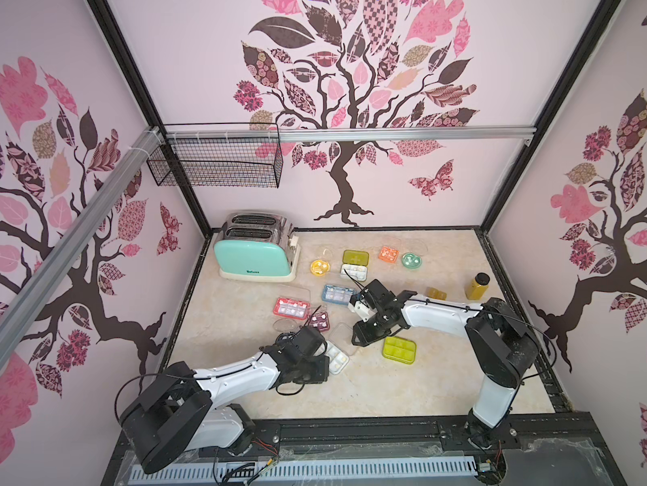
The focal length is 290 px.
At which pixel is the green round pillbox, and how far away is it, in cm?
(410, 260), 112.6 cm
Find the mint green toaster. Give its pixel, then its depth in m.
(253, 246), 0.979 m
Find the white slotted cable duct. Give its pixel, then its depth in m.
(185, 474), 0.707 m
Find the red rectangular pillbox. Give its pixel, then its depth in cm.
(285, 307), 98.9 cm
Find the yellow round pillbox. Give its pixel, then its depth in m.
(320, 268), 1.093 m
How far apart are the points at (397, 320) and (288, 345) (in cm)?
26.7
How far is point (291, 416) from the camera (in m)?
0.799
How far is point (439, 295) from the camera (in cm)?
100.9
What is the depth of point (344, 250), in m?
1.161
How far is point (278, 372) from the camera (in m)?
0.594
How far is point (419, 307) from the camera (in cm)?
63.4
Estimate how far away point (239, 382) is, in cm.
51.5
